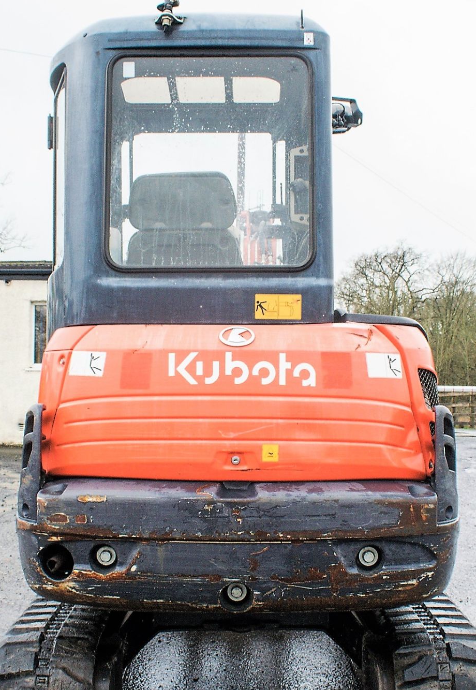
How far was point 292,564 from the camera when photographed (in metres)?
2.80

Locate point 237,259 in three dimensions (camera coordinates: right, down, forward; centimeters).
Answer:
(0, -37, 339)

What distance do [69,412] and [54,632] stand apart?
98 cm

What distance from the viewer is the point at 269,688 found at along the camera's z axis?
3918mm

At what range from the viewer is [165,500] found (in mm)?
2805

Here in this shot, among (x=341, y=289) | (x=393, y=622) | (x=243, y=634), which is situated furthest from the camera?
(x=341, y=289)

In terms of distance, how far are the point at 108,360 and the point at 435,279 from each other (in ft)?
112

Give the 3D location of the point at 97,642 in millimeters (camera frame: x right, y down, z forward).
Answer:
(-589, 1245, 3272)

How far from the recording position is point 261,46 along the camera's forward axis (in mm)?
3445

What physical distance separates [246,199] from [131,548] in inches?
61.7

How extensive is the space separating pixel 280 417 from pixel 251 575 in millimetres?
586

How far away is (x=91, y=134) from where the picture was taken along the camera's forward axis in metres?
3.47

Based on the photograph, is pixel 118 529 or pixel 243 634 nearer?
pixel 118 529

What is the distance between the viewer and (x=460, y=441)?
57.3ft

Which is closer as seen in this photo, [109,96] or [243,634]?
[109,96]

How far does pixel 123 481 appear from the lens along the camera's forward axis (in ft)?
9.70

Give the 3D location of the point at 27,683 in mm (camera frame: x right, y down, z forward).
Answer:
(-839, 1349, 3123)

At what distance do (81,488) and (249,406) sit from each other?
0.69 m

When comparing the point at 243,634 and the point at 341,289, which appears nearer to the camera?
the point at 243,634

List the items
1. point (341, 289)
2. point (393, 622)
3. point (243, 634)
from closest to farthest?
point (393, 622), point (243, 634), point (341, 289)

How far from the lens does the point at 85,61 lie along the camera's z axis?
3.50m

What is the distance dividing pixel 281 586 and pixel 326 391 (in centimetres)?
74

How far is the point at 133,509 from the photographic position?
9.22 ft
